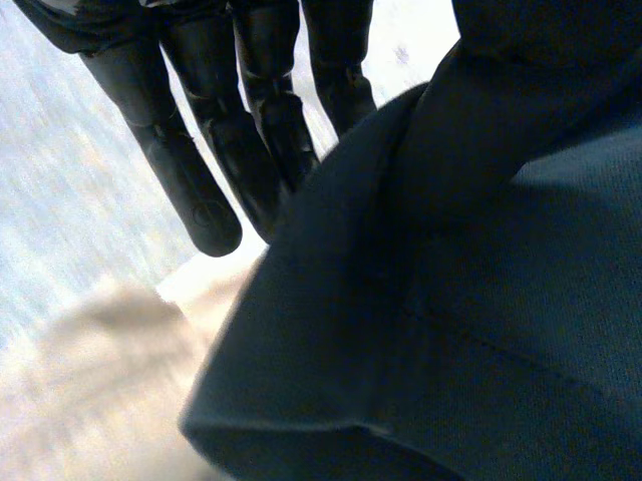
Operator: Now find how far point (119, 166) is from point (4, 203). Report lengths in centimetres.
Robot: Point (4, 203) and point (119, 166) sit about 14.0 centimetres from each other.
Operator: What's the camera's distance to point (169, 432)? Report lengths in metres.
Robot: The distance between the lens and point (169, 432) is 0.159 metres.
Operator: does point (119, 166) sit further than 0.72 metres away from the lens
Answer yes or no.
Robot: No.
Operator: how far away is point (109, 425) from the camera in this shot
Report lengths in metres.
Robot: From the viewpoint of this photo, point (109, 425) is 0.156 metres away.
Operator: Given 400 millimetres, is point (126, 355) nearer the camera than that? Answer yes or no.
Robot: Yes.
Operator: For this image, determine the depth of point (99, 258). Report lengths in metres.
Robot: Relative to the camera, point (99, 258) sits at a depth of 0.538 metres.
